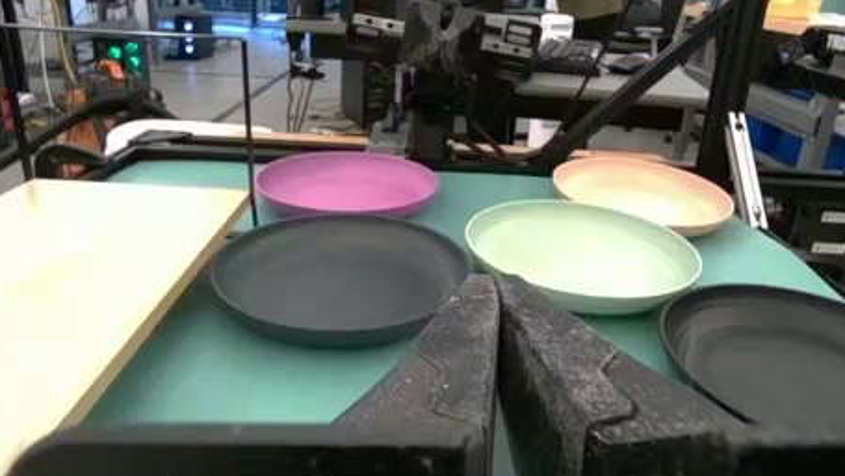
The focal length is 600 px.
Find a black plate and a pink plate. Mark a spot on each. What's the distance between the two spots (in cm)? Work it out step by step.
Black plate: pixel (792, 356), depth ≈ 41.1 cm
Pink plate: pixel (353, 183), depth ≈ 67.6 cm
Gap in the image plane ≈ 36.3 cm
Depth gap = 67.6 - 41.1 = 26.5 cm
Straight-line distance = √(gap in the image plane² + depth gap²) = √(36.3² + 26.5²) = 44.9 cm
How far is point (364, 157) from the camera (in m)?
0.722
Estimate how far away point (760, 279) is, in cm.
52.4
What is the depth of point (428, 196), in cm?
60.6
